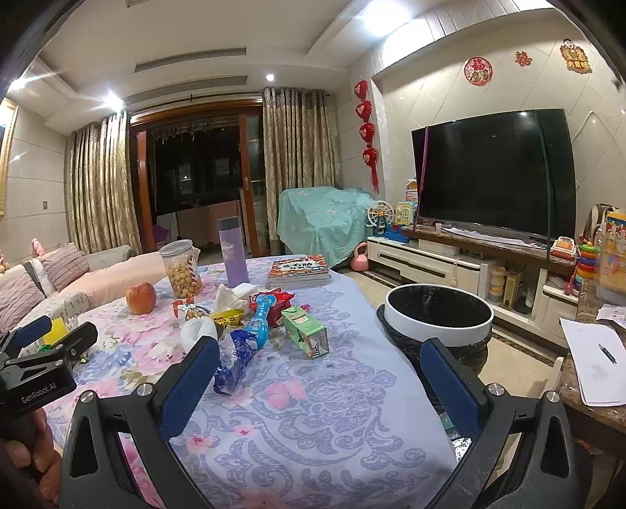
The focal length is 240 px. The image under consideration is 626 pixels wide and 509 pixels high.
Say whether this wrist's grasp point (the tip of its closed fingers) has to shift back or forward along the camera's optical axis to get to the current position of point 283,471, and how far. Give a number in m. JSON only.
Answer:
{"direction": "forward", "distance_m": 0.034}

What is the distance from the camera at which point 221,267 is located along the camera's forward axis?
33.88 inches

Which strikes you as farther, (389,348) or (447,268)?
(447,268)

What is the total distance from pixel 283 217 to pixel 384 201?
1.15 metres

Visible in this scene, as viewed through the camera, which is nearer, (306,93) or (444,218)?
(444,218)

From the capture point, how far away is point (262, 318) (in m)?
0.39

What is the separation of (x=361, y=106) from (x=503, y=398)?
8.710 feet

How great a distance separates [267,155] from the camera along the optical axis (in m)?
2.58

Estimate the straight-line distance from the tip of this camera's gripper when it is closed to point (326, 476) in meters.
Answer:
0.15

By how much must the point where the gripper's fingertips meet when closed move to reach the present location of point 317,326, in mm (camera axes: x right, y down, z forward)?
(-1, 45, 205)

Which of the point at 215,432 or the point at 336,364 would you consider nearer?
the point at 215,432

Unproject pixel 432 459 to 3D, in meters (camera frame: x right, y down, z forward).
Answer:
(0.106, 0.177, 0.152)

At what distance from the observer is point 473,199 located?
4.075 feet

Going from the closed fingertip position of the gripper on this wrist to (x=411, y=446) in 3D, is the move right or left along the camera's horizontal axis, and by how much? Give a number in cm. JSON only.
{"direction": "right", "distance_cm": 8.9}

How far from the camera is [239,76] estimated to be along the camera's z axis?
1938 mm

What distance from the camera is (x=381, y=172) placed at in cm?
215.6

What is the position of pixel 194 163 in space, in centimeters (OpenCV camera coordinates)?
(-191.3, -163.5, 313.0)

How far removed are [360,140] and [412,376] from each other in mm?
2739

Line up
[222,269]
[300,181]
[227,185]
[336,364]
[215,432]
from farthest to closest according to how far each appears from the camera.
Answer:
[227,185] → [300,181] → [222,269] → [336,364] → [215,432]

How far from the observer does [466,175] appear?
1.23 m

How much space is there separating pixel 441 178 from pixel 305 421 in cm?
167.6

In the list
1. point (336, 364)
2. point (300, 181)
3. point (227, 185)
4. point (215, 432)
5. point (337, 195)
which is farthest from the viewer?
point (227, 185)

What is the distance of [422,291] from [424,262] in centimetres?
117.3

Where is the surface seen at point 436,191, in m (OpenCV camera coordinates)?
(0.831, -0.543, 1.490)

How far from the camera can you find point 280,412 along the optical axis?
235mm

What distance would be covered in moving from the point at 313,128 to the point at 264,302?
2966 millimetres

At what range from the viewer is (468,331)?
0.28 meters
